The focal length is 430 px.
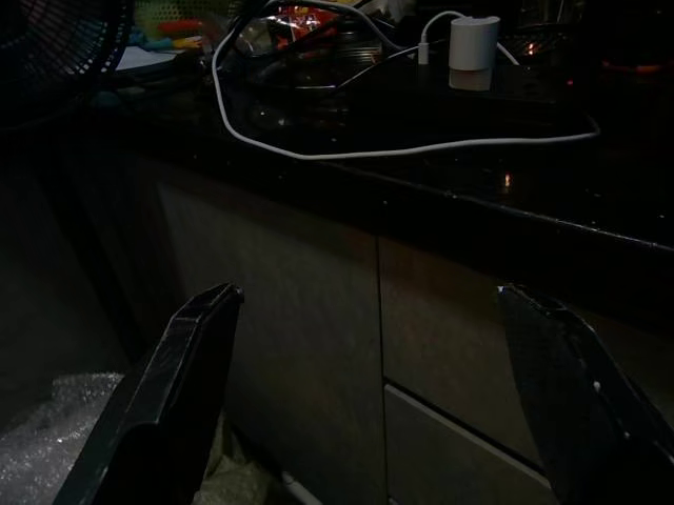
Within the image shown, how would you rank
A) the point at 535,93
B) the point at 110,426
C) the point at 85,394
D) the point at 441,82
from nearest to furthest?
the point at 110,426 → the point at 535,93 → the point at 441,82 → the point at 85,394

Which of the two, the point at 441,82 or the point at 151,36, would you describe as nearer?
the point at 441,82

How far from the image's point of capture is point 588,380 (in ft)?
0.234

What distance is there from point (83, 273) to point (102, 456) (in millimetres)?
768

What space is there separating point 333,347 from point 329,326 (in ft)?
0.097

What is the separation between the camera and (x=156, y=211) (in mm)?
686

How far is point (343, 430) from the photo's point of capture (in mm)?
571

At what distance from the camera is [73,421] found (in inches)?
24.18

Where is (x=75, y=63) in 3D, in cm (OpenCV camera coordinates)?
(-31.0, -21.5, 50.3)

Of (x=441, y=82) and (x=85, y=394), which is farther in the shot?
(x=85, y=394)

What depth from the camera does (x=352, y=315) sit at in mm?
430

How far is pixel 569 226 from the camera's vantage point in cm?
21.3

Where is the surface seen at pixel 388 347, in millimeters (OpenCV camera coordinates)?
(46, 96, 413)

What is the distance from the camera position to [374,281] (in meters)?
0.381

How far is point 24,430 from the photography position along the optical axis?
0.612m

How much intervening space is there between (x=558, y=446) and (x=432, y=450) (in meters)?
0.402

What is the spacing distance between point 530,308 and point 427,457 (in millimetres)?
422

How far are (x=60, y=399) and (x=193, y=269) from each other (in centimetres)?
28.4

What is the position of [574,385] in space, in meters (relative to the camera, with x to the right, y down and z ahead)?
(0.041, 0.024, 0.075)

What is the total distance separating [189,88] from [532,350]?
593mm

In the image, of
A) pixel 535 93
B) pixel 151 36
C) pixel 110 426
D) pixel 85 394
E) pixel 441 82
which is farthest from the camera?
pixel 151 36

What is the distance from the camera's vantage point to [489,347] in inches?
12.59

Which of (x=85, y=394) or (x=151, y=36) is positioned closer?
(x=85, y=394)
